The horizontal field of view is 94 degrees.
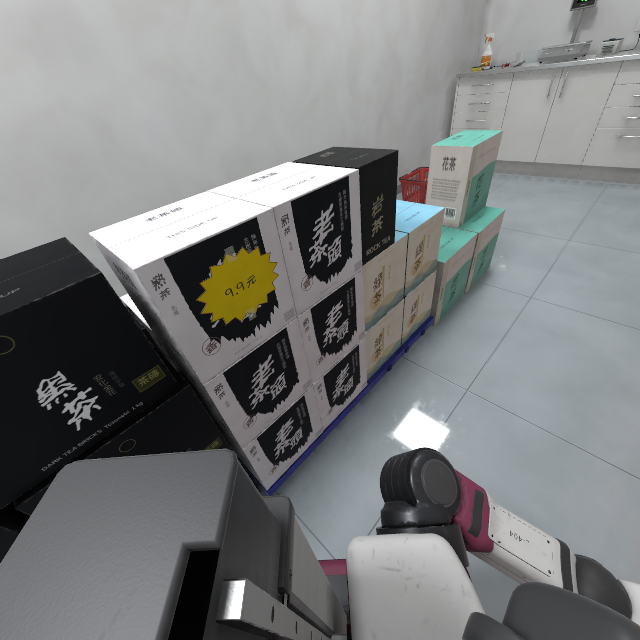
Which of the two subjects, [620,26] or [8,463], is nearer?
[8,463]

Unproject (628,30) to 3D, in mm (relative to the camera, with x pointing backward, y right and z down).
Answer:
(-2509, 2613, -2452)

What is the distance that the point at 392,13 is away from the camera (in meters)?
2.209

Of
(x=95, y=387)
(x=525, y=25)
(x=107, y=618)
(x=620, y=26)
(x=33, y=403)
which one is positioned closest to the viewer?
(x=107, y=618)

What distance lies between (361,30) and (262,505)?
2878 millimetres

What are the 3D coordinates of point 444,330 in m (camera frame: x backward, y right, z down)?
(-1.532, 0.644, 0.054)

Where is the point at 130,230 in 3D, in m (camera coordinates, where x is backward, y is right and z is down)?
(-0.568, -0.364, -0.172)

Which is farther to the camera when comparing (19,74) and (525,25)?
(525,25)

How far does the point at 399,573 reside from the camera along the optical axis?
0.346 meters

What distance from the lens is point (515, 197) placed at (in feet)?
8.908

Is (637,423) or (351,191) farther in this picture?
(637,423)

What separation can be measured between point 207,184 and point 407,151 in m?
2.206

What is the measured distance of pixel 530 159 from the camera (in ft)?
9.665

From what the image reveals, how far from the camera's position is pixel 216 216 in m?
0.569

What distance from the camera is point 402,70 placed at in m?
2.512

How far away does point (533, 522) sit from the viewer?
2.892 ft

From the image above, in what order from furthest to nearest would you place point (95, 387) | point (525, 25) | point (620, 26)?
point (525, 25) > point (620, 26) > point (95, 387)

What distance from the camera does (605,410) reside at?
1.111m

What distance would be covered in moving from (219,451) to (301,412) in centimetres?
83.0

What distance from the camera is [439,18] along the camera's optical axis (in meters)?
2.595

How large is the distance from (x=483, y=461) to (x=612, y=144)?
3.134 metres

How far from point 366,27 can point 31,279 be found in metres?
2.702

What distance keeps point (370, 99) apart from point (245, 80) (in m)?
1.176
